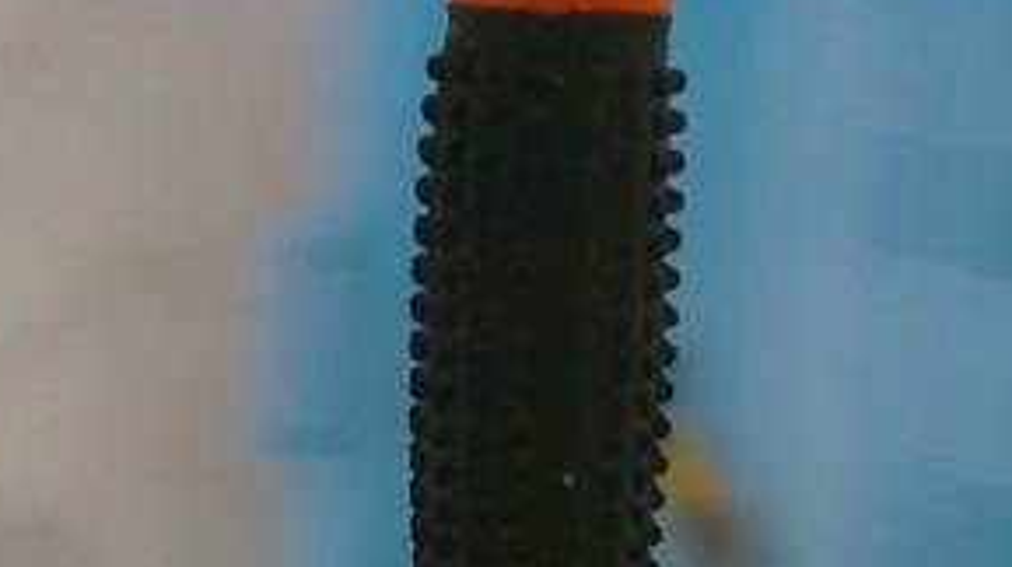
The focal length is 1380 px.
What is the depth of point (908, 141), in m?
0.305
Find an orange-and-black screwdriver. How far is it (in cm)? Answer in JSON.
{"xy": [551, 155], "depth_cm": 6.8}
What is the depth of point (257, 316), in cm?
35.8
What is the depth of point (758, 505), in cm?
30.5
